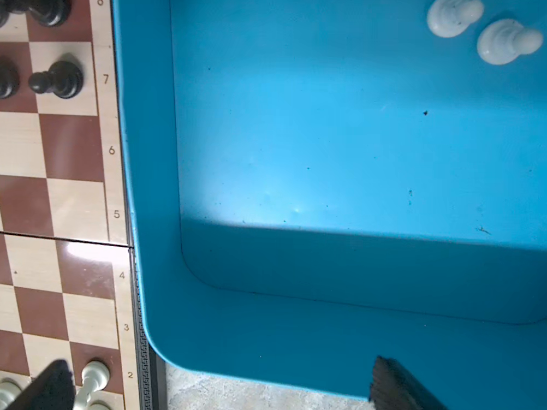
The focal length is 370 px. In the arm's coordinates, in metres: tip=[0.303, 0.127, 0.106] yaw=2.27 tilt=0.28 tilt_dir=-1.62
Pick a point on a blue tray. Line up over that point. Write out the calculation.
Blue tray: at (141, 74)
Where the gripper would land: (256, 221)
Gap right in the picture ≈ -0.039 m
Gap up in the picture ≈ 0.069 m
Picture right, in the arm's axes = (cos(yaw), sin(yaw)) = (cos(2.27), sin(2.27)) = (-0.644, 0.765)
Picture up, in the arm's axes = (-sin(yaw), cos(yaw)) = (-0.765, -0.644)
Move = gap right × picture right + gap up × picture up = -0.039 × (-0.644, 0.765) + 0.069 × (-0.765, -0.644) = (-0.028, -0.074) m
New position = tip + move = (0.303, 0.127) + (-0.028, -0.074) = (0.275, 0.053) m
Length of the move = √((-0.028)² + (-0.074)²) = 0.079 m
Lined up before moving (within 0.02 m)? 0.079 ≥ 0.02, so no
